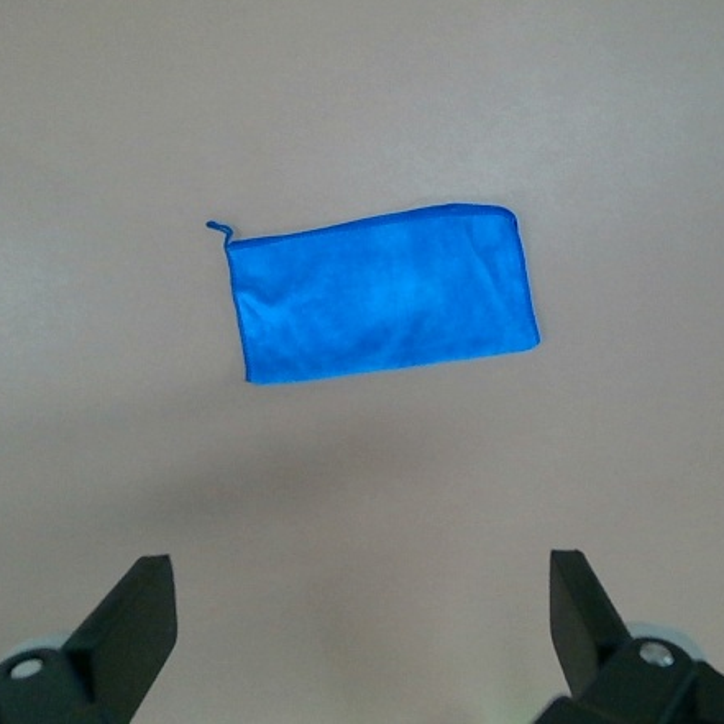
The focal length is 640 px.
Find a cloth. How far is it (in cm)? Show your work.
Location: (417, 288)
Edges: (234, 304), (524, 266)
Apparent size = √((524 − 234)² + (304 − 266)²) = 292 px
Actual size ≈ 29.0 cm
Depth = focal length × actual size / apparent size = 640 × 29.0 / 292 = 63.6 cm
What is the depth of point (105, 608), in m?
0.125
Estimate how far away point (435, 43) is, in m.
0.602
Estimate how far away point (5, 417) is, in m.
0.663
